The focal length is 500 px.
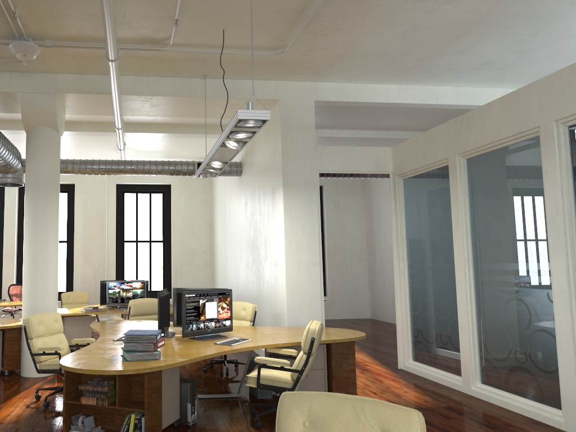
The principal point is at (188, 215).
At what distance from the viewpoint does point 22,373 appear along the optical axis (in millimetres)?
7272

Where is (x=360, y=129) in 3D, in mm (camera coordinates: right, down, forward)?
(3647, -1844, 10582)

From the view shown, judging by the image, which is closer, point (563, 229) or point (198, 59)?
point (563, 229)

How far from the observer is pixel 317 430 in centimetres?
212

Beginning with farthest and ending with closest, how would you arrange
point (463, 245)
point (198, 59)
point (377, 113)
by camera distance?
point (377, 113) > point (198, 59) > point (463, 245)

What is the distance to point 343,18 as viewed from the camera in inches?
229

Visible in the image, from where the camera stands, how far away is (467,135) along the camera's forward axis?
608 cm

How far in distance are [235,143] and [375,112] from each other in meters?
5.23

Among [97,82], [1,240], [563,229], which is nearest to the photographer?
[563,229]

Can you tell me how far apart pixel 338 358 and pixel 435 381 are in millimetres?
1930

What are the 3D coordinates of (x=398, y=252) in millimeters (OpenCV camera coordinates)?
(3223, 556, 7650)

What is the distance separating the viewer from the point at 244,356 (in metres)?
8.66

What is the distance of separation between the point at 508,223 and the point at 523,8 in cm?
244

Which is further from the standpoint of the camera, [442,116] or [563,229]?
[442,116]

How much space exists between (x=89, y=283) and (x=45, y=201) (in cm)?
655

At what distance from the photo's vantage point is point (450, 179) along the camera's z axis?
640 cm

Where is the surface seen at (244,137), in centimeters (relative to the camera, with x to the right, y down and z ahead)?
(58, -80, 510)

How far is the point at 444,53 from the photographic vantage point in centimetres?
681

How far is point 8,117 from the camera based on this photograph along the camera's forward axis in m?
9.56

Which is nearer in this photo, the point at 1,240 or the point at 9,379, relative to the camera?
the point at 9,379

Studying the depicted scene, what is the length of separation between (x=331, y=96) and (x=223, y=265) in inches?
229

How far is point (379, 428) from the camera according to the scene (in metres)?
2.01

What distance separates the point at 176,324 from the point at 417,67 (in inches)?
200
